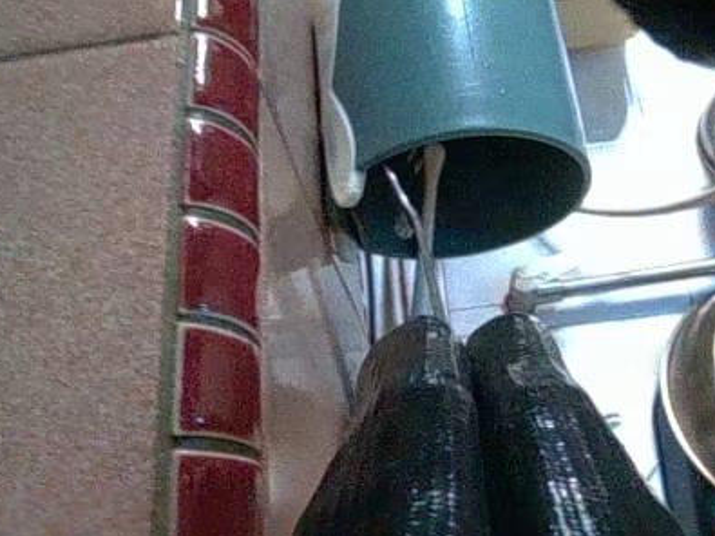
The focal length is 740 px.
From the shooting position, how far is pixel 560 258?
0.74m

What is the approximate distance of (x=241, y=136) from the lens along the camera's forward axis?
151mm

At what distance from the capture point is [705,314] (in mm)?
656

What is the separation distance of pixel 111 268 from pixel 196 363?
26mm

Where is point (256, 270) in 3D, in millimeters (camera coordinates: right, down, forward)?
(-19, 1, 141)

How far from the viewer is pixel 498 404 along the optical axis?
0.237 feet

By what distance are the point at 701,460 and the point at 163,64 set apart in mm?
588

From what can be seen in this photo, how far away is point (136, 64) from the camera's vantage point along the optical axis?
0.16 metres

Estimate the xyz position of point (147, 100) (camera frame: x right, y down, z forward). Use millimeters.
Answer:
(-42, -34, 152)

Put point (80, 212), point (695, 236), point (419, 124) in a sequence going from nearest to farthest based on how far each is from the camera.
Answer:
point (80, 212), point (419, 124), point (695, 236)

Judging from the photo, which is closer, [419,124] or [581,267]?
[419,124]

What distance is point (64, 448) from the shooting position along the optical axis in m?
0.12

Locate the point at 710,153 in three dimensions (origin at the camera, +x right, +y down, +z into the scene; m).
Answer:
(0.359, -0.117, 0.735)

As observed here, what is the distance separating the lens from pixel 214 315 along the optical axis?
13.0 centimetres

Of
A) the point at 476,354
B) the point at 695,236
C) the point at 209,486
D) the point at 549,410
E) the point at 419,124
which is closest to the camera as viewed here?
the point at 549,410

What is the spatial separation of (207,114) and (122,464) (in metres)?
0.07

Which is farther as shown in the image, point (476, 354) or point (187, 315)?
point (187, 315)

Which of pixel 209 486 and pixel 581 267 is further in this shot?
pixel 581 267

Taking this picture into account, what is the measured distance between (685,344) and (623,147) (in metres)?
0.24

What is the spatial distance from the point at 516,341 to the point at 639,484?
2.5 cm

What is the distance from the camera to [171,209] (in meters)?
0.14

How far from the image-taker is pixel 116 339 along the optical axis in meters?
0.13

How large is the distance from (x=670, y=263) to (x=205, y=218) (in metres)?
0.68
